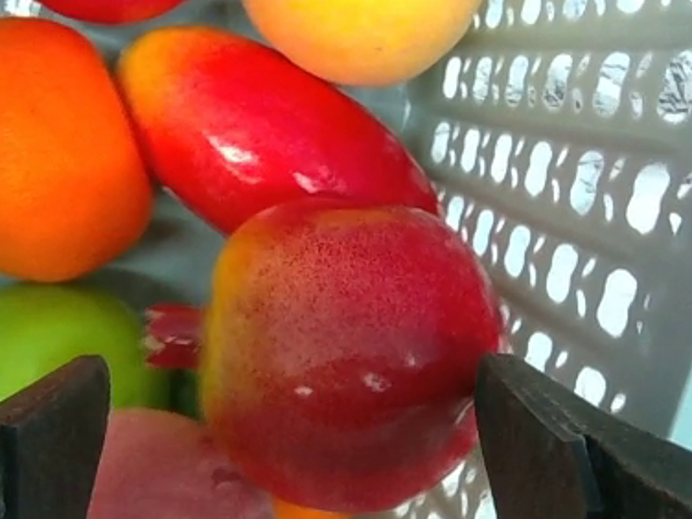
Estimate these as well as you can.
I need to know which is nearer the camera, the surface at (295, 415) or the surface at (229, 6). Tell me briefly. The surface at (295, 415), I think.
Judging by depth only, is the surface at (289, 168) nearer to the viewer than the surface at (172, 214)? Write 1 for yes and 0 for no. 1
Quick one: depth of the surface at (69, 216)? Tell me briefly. The depth is 19 centimetres.
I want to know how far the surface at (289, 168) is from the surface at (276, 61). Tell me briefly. Around 4 centimetres.
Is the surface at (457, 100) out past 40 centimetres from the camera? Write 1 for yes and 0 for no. 0
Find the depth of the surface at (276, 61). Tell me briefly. 21 centimetres from the camera.
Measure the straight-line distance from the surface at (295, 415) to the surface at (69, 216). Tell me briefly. That's roughly 9 centimetres.
